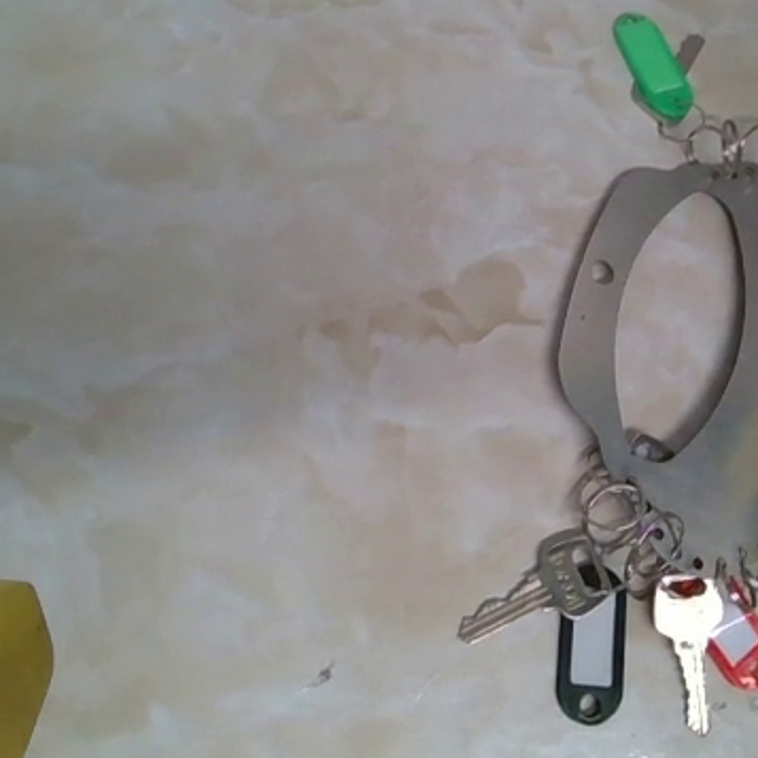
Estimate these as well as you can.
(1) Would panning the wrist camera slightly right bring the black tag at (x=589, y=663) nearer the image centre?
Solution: Yes
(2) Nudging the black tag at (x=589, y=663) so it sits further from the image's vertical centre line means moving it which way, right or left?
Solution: Right
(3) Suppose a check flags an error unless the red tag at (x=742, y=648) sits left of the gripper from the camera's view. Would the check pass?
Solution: No
